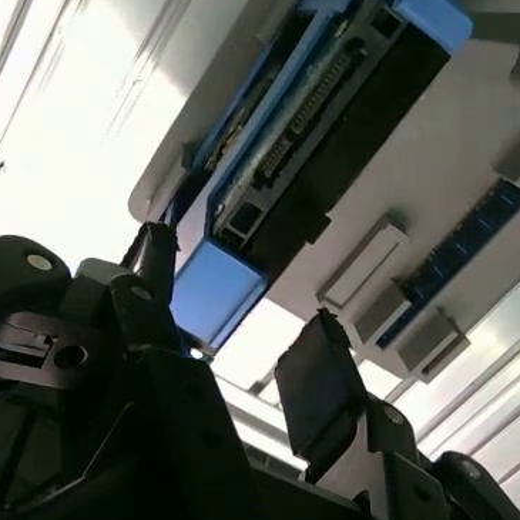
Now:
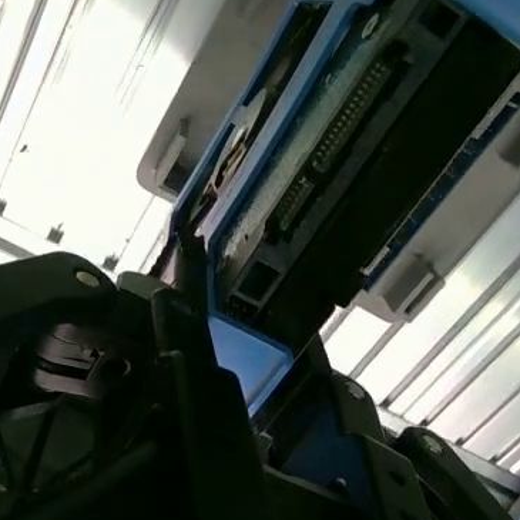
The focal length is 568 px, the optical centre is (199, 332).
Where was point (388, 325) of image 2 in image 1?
[400, 380]
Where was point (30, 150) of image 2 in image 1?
[8, 168]
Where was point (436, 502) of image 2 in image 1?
on the gripper
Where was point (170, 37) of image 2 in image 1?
[175, 50]
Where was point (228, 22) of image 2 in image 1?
[243, 36]
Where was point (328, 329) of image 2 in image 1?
hidden
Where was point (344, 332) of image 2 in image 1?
hidden
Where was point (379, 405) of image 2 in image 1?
hidden
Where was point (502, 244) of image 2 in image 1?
out of view
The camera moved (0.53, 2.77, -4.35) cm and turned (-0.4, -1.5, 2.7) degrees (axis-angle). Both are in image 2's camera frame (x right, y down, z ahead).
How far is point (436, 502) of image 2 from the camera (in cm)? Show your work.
Match in image 1: it moves with the camera, so can't triangulate
Depth ≈ 10.6 cm
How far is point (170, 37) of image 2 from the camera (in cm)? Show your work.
Match in image 1: (175, 50)
Lens distortion: small
Corrected for the turn = (175, 50) rotated by (0.4, 1.5, -2.7) degrees = (176, 46)
Disparity in y = 46 - 37 = 9 px, too small to triangulate
Depth ≈ 31.0 cm
